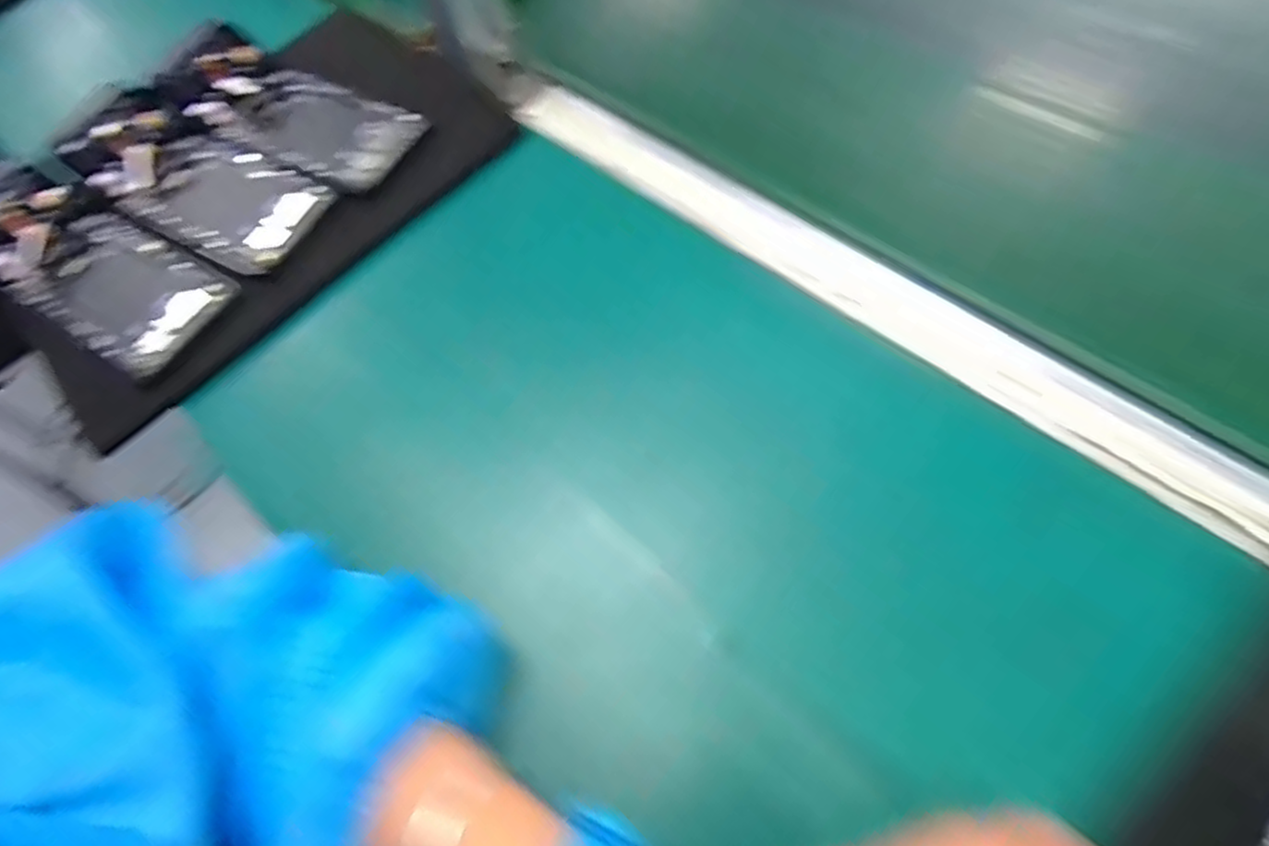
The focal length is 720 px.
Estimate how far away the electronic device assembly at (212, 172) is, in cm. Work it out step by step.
Edges: (82, 119), (303, 239)
Real span: about 17.8 cm
Span in the image = sqrt((303 - 82)^2 + (239 - 119)^2) = 251 px
Depth = focal length * real span / span in the image = 720 * 17.8 / 251 = 51.1 cm
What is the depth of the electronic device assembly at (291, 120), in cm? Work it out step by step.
Edges: (173, 59), (399, 163)
Real span: about 18.5 cm
Span in the image = sqrt((399 - 173)^2 + (163 - 59)^2) = 249 px
Depth = focal length * real span / span in the image = 720 * 18.5 / 249 = 53.5 cm
